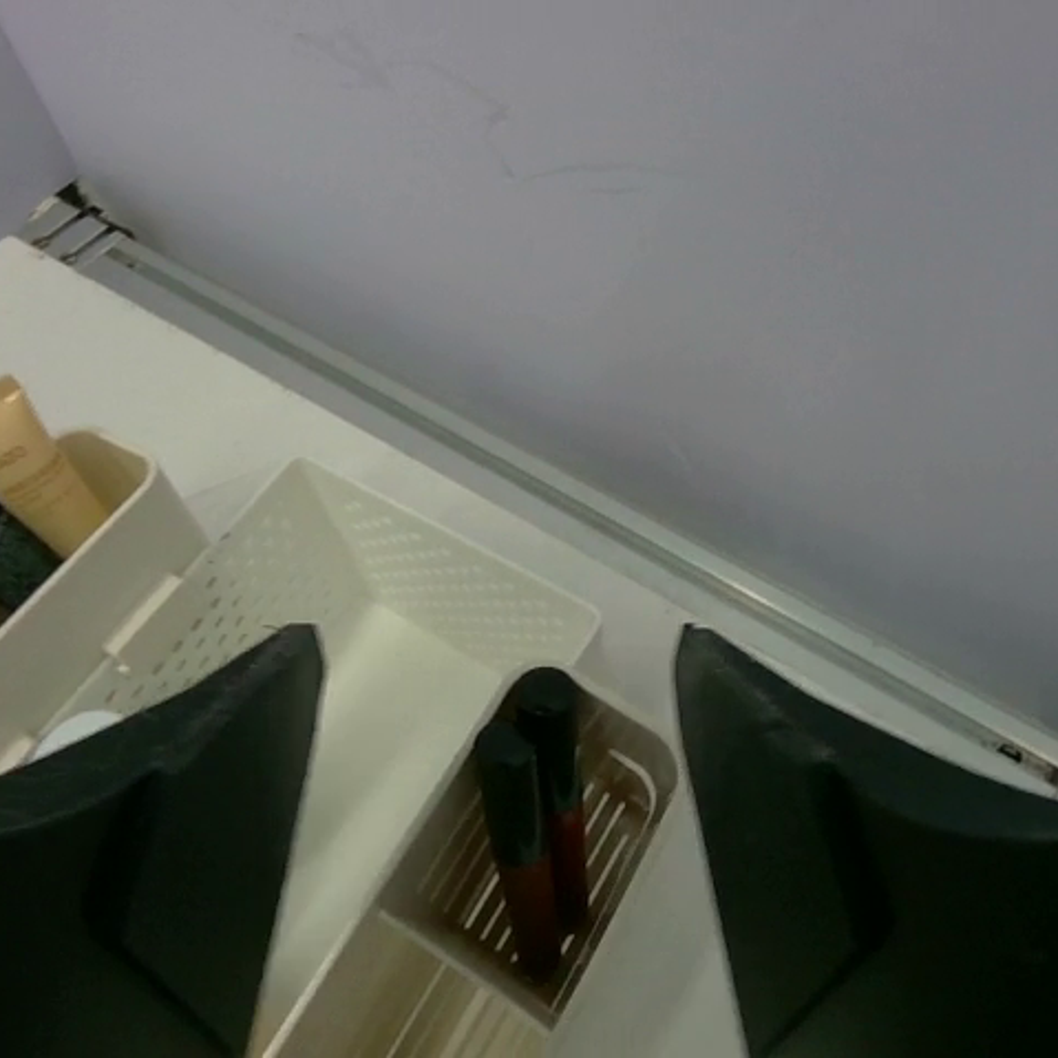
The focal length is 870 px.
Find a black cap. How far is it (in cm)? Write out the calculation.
Location: (504, 754)
Endpoints: (483, 798), (537, 788)
Span in pixels = √((537 − 483)² + (798 − 788)²) = 55 px
Physical span ≈ 1.2 cm
Distance from the camera = focal length × physical span ÷ span in pixels = 870 × 1.2 ÷ 55 = 19.0 cm
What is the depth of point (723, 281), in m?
0.309
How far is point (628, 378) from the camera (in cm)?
37.6
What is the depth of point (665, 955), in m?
0.288
